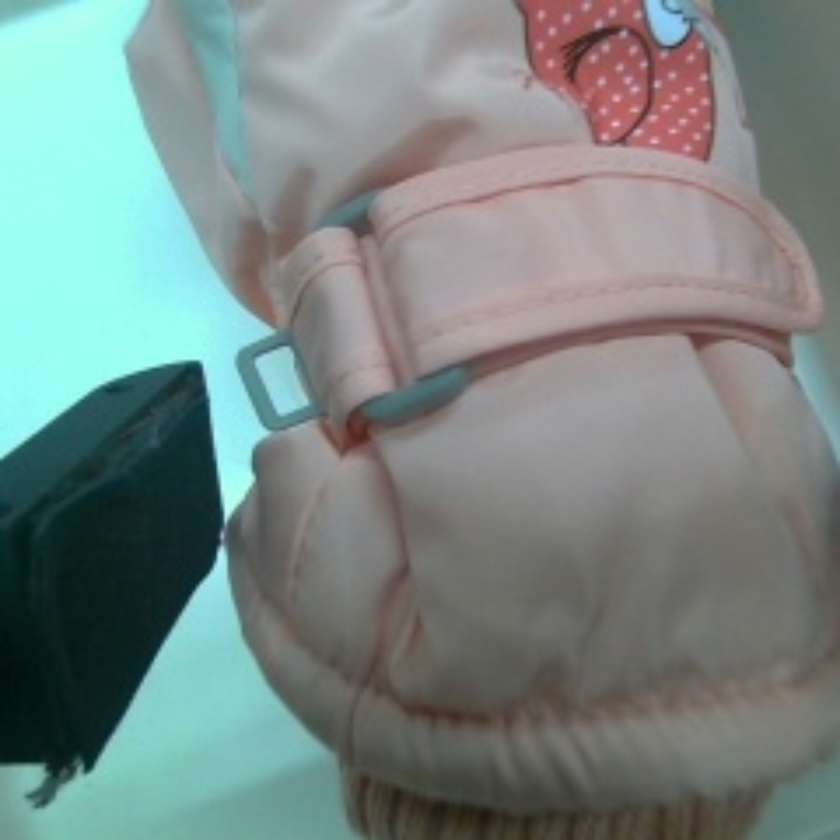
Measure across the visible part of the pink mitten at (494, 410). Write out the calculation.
Actual size ≈ 5.9 cm
Opposite edges: (252, 457), (788, 354)
Size in pixels = √((788 − 252)² + (457 − 354)²) = 546 px
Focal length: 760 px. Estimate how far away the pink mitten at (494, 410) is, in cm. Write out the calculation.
Depth = focal length × actual size ÷ size in pixels = 760 × 5.9 ÷ 546 = 8.2 cm
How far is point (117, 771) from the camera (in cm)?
16.7
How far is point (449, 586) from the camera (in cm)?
7.8
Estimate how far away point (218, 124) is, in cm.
9.7
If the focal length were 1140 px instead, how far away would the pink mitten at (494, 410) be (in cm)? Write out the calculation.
Depth = focal length × actual size ÷ size in pixels = 1140 × 5.9 ÷ 546 = 12.3 cm
